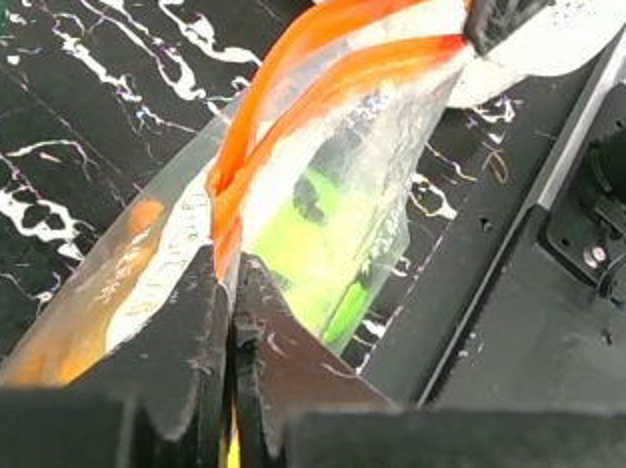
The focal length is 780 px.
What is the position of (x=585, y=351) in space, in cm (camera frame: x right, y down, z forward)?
(16.6, 7.1, 50.2)

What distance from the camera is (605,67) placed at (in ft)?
2.134

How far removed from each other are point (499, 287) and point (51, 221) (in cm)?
27.3

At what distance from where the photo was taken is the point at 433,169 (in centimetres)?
52.0

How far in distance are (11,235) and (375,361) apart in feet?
0.674

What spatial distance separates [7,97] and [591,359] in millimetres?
380

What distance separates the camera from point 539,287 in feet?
1.675

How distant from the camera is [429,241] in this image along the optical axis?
491mm

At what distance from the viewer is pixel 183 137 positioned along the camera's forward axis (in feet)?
1.459

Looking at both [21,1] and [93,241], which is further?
[21,1]

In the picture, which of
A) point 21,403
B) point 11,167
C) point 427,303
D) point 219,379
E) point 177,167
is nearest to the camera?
point 21,403

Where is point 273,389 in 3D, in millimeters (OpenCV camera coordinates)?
(-4, 16, 84)

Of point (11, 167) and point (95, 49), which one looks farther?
point (95, 49)

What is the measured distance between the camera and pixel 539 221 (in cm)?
53.5

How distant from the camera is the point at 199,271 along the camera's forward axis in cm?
12.9

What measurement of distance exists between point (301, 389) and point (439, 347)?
1.283ft

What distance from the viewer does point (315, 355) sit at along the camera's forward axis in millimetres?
97
